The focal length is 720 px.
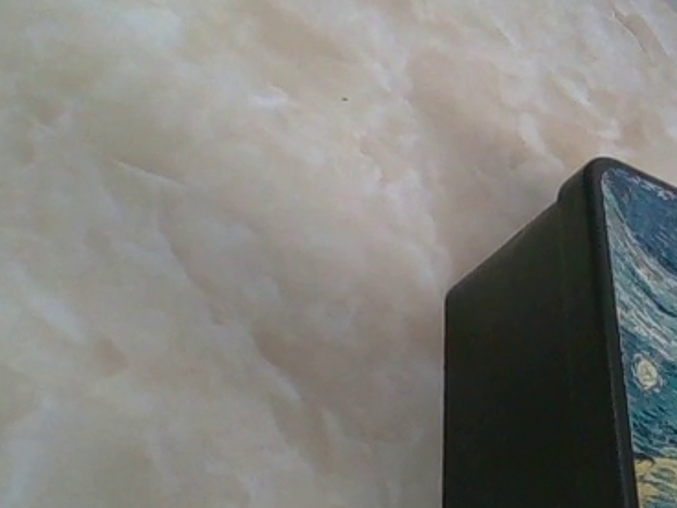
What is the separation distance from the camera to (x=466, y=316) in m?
0.258

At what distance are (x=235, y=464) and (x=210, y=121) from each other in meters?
0.127

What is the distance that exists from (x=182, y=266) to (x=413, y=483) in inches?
4.09

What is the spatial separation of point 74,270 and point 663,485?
0.577ft

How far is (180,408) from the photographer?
0.216m

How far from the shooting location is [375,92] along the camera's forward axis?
32.0cm

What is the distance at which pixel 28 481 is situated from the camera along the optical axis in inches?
7.47

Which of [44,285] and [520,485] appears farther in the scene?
[44,285]

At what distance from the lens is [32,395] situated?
0.201 meters

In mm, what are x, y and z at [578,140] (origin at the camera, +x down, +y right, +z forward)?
(-59, 124, 371)

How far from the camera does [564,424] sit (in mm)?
186

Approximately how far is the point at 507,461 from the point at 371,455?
1.87 inches

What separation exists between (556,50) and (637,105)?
5.9 centimetres

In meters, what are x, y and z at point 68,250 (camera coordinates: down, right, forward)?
(-0.001, -0.081, 0.227)

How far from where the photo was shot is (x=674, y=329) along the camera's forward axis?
195mm

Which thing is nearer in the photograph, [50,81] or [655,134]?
[50,81]

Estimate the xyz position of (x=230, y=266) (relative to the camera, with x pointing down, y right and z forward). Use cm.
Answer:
(0.5, -3.6, 24.7)

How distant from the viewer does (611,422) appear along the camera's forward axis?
0.560 feet

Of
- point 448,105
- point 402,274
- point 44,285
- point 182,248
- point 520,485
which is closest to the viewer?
point 520,485

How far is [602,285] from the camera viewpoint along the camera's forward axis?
19.3 centimetres

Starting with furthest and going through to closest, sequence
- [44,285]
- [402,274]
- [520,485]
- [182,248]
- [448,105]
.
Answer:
[448,105]
[402,274]
[182,248]
[44,285]
[520,485]

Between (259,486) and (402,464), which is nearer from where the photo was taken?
(259,486)

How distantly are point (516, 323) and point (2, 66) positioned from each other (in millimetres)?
185
